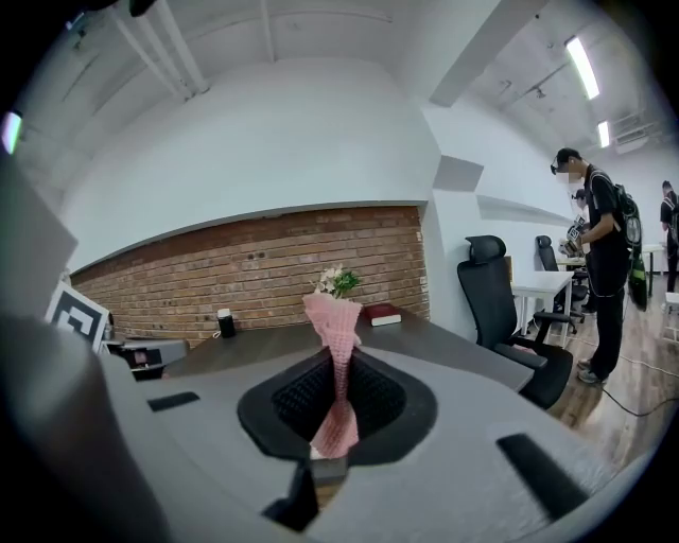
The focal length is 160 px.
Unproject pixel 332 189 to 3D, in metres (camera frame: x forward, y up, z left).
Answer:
(0.830, 0.425, 0.051)

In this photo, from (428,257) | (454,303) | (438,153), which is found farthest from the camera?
(428,257)

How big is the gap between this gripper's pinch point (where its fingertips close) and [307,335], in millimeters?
721

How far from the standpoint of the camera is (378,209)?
1.009m

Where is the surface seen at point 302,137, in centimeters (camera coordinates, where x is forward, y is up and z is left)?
(80.8, 79.1, 23.9)

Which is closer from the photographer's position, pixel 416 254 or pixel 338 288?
pixel 338 288

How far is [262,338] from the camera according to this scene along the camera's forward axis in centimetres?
72.8

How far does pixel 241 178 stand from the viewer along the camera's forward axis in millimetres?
762

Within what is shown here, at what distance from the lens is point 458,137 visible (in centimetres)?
72.4

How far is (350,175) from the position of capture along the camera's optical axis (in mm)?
843

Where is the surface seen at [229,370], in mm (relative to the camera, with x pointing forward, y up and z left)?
(423, -359, 385)

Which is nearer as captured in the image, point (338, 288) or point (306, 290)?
point (338, 288)

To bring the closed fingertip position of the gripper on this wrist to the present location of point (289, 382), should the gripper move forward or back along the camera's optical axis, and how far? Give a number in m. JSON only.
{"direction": "back", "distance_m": 0.047}

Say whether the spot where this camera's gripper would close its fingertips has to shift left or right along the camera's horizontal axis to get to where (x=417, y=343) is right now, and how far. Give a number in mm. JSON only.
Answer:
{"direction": "right", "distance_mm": 290}

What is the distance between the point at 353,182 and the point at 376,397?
94.8 centimetres

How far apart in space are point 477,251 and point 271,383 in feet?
3.457

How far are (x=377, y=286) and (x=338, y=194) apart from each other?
0.599 m

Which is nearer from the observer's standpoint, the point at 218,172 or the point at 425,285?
the point at 218,172

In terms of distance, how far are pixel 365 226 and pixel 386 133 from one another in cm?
67.7

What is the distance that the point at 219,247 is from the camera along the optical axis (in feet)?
2.860

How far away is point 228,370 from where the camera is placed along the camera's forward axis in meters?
0.427

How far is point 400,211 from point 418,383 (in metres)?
1.126

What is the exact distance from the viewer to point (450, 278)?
0.849 m

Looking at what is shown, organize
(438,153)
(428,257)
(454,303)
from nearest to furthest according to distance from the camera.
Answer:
(438,153) → (454,303) → (428,257)

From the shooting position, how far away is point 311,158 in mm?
814

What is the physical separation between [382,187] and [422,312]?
0.873 metres

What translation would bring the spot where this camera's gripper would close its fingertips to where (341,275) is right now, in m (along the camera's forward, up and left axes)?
(0.682, 0.009, -0.003)
